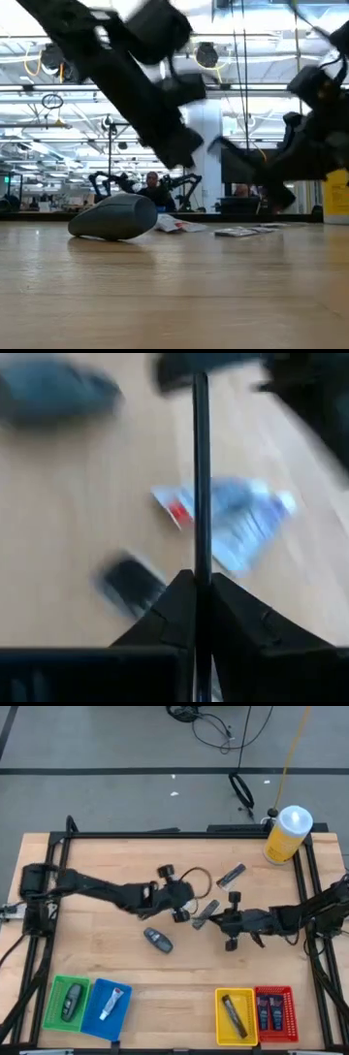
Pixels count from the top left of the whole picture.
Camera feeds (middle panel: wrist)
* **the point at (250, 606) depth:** 0.08 m
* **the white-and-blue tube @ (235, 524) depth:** 0.23 m
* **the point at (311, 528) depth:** 0.29 m
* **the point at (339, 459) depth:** 0.16 m
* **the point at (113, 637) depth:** 0.15 m
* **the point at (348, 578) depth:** 0.27 m
